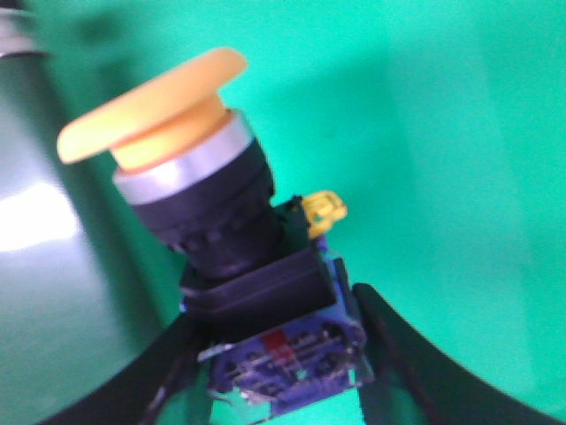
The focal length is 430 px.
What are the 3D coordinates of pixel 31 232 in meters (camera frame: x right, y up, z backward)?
(-0.089, -0.010, -0.152)

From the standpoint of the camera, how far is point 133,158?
0.263ft

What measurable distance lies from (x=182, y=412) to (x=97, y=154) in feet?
0.423

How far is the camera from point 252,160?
86 millimetres

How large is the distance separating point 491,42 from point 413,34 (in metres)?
0.038

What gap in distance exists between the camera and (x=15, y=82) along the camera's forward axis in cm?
14.8

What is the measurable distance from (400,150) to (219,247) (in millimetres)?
153

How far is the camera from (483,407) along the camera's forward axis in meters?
0.063

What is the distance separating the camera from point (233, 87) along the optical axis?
20.9 cm

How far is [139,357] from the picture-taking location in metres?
0.082

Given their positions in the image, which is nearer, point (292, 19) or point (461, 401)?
point (461, 401)

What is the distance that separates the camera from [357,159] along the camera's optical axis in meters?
0.217

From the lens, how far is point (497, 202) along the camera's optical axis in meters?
0.223

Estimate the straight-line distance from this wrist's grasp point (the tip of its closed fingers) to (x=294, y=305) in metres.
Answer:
0.030

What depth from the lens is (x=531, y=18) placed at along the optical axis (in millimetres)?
210

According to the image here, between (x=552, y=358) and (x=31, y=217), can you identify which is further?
(x=552, y=358)

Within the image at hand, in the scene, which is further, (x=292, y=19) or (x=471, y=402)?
(x=292, y=19)

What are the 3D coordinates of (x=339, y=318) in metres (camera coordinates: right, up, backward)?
(0.011, -0.024, -0.092)

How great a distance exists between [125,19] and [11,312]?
0.134 metres

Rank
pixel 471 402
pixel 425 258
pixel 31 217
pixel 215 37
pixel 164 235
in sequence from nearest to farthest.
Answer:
pixel 471 402 → pixel 164 235 → pixel 31 217 → pixel 215 37 → pixel 425 258

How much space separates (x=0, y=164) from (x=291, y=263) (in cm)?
11.8

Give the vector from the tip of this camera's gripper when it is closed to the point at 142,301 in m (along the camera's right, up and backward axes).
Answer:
(-0.056, -0.006, -0.050)

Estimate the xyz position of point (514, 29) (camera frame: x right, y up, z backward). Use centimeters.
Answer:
(11.0, 8.3, -21.0)

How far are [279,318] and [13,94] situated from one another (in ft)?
0.398

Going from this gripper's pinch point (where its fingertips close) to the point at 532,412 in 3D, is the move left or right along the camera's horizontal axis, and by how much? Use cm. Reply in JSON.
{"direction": "right", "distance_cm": 3.4}

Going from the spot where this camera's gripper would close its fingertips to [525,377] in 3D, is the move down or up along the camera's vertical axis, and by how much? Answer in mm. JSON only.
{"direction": "down", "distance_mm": 63}

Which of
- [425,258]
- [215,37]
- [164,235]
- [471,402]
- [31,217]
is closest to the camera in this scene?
[471,402]
